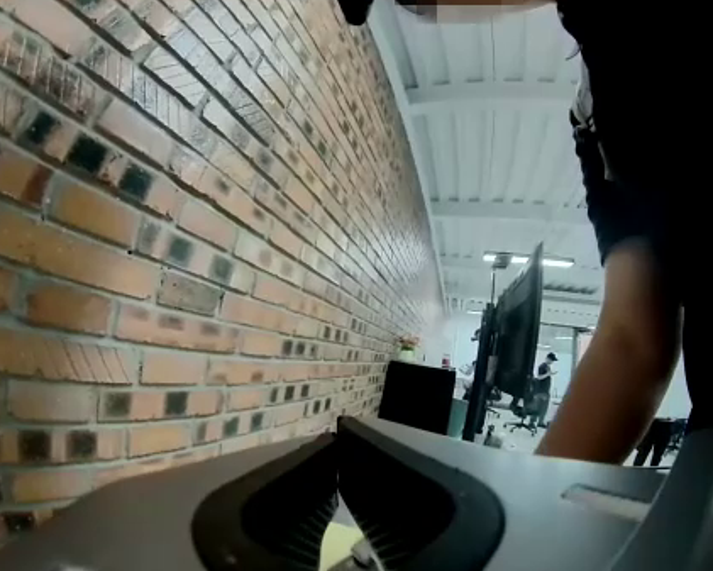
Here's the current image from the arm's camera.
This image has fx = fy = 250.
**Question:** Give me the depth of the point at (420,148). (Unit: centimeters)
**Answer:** It's about 236.0 centimeters away.

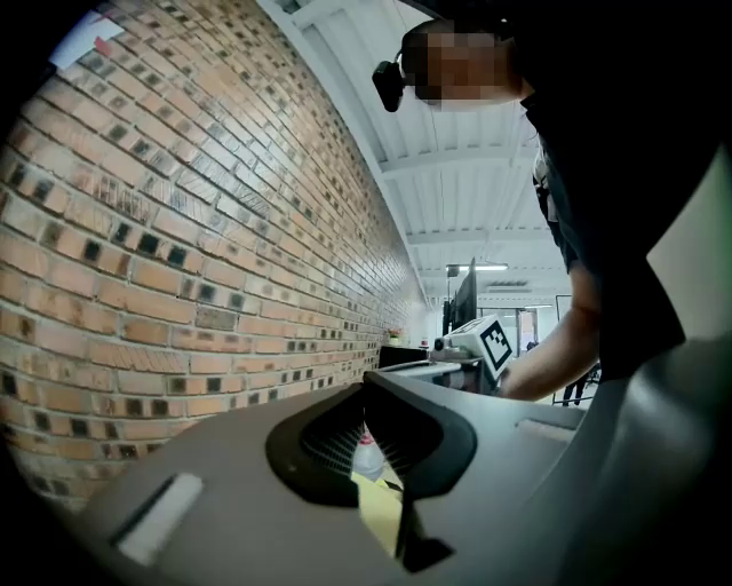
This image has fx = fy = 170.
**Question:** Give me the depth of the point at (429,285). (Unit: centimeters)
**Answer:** It's about 445.7 centimeters away.

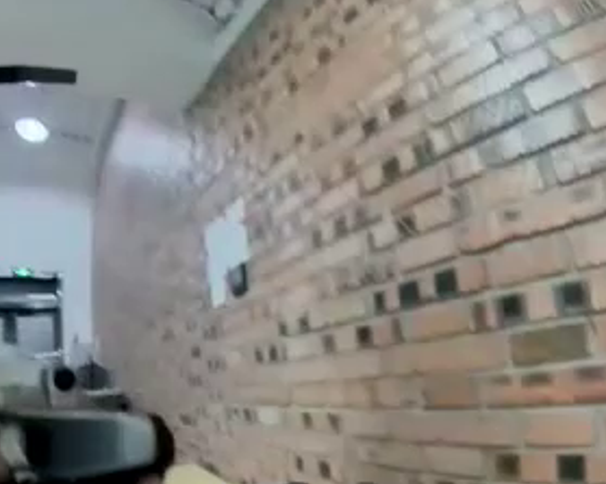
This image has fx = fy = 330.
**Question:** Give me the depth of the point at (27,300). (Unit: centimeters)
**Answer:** It's about 438.9 centimeters away.

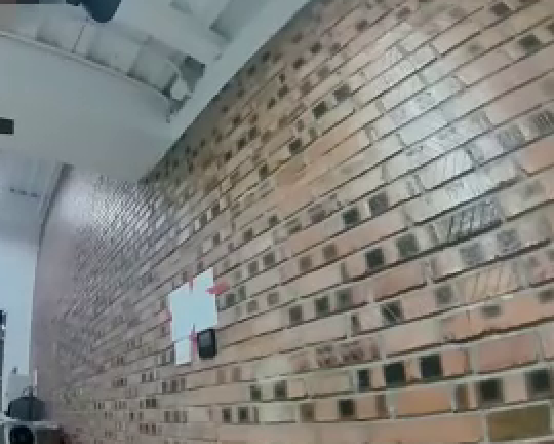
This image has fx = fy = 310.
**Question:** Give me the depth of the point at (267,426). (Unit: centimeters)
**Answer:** It's about 73.0 centimeters away.

